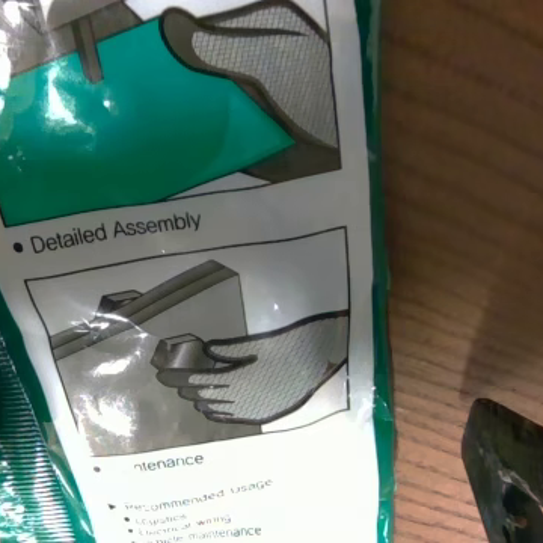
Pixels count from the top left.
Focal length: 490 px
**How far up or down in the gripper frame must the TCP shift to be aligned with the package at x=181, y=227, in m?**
up: 0.044

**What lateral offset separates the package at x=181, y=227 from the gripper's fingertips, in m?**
left: 0.004

